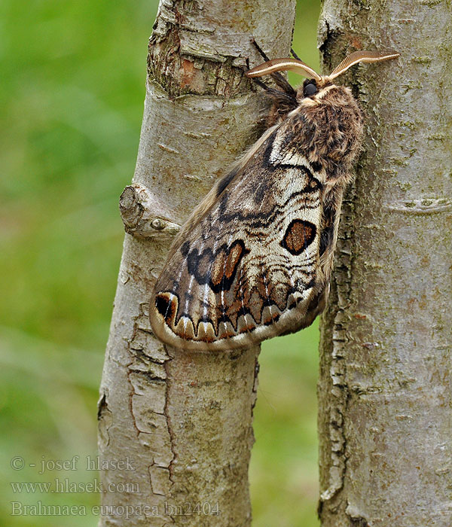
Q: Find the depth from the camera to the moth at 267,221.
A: ~13.8 centimetres.
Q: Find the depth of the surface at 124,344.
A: ~14.6 centimetres.
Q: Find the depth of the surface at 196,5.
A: ~12.7 centimetres.
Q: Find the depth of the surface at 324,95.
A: ~14.0 centimetres.
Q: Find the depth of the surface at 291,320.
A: ~13.9 centimetres.
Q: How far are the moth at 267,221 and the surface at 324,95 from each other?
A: ~1.9 centimetres.
